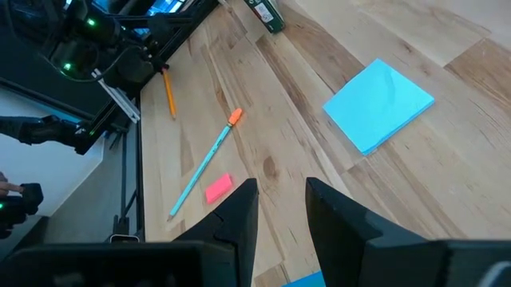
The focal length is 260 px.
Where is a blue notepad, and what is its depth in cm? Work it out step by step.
Position in the image: (379, 104)
Opposite edges: (343, 131), (407, 79)
Apparent size = sqrt((407 - 343)^2 + (131 - 79)^2) = 82 px
True size: about 7.5 cm
Distance = focal length * true size / apparent size = 260 * 7.5 / 82 = 23.8 cm
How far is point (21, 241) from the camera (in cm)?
330.5
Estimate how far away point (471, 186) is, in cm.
18.8
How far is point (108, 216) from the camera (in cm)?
234.0
